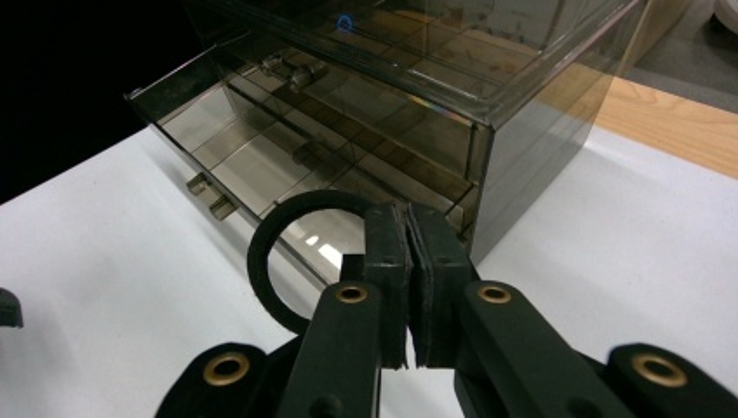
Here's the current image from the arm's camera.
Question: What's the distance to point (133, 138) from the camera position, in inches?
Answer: 12.9 in

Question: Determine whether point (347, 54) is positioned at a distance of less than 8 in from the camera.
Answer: yes

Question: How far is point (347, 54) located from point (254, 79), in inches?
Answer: 4.3 in

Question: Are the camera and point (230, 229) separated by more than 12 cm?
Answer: yes

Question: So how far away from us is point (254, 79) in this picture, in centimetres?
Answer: 24.8 cm

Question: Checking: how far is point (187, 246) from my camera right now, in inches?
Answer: 9.6 in

